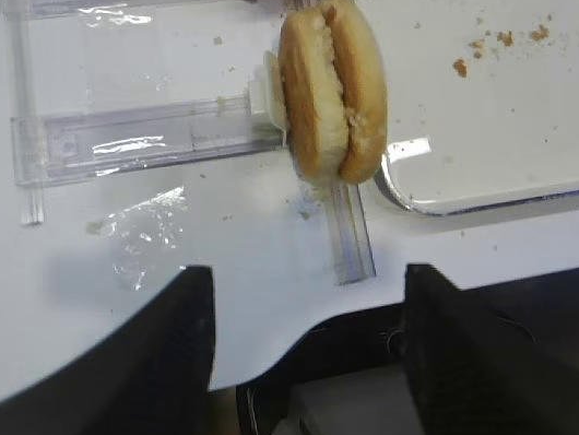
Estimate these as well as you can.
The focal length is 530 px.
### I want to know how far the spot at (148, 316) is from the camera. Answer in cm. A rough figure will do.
~9 cm

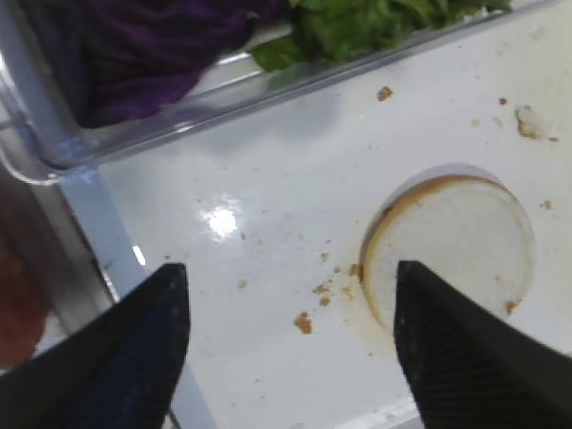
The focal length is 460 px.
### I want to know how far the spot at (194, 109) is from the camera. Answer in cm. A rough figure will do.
~19 cm

